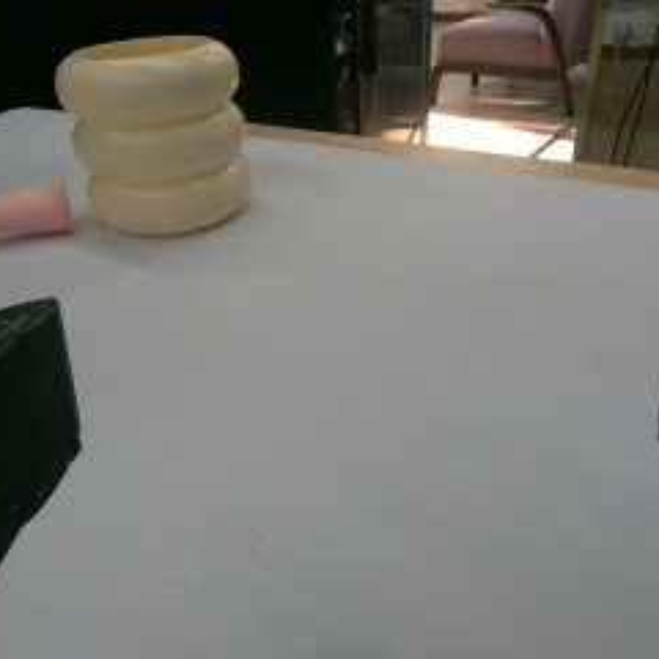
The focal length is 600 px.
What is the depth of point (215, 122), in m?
0.339
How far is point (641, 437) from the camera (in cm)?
19.3
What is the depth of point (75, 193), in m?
0.437
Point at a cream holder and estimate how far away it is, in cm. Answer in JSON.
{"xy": [144, 89], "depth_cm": 31.1}
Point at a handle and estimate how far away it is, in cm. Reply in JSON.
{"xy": [26, 212], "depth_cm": 35.8}
